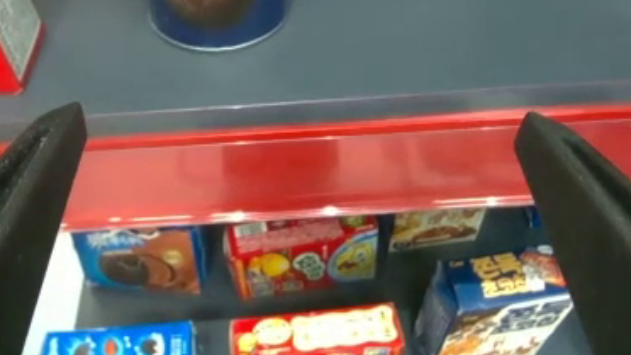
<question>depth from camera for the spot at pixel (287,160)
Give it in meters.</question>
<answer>About 0.227 m.</answer>
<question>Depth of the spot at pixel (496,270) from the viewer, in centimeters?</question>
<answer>About 45.8 cm.</answer>
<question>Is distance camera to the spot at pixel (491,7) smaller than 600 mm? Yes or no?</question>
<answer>Yes.</answer>
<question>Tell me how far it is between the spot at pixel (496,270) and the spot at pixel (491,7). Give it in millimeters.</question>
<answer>About 254 mm.</answer>
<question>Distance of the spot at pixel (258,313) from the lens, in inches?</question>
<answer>About 22.7 in.</answer>
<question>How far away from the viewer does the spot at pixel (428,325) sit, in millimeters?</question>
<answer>About 506 mm.</answer>
